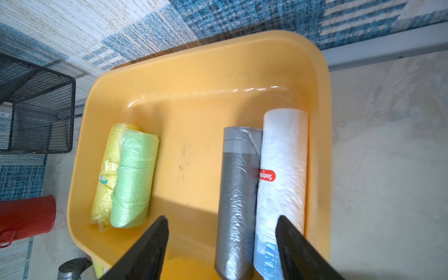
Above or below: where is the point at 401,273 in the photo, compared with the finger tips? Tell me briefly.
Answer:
The point at 401,273 appears below the finger tips in the photo.
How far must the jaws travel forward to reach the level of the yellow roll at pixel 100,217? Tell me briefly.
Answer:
4.2 inches.
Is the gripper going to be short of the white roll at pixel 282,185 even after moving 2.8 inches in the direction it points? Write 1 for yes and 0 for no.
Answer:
0
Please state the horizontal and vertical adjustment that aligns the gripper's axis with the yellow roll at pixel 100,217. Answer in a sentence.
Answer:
Shift 7.7 inches to the left and 5.1 inches down.
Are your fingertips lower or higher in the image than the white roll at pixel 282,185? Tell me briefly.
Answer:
The fingertips are lower in the image.
